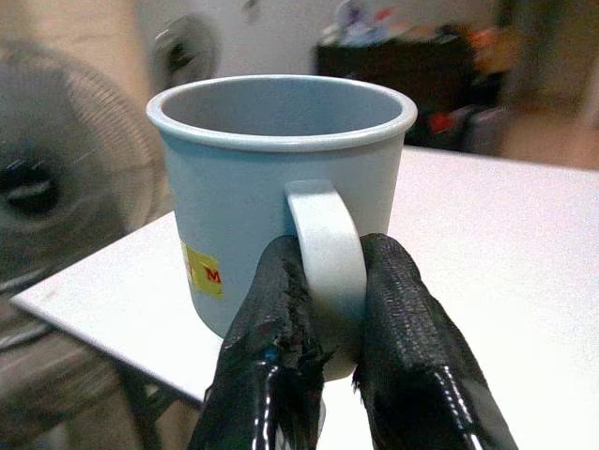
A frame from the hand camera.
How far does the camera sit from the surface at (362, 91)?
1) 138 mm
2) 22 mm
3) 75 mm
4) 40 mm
1) 138 mm

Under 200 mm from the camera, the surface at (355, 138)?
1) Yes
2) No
1) Yes

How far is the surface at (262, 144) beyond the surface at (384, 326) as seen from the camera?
28 mm

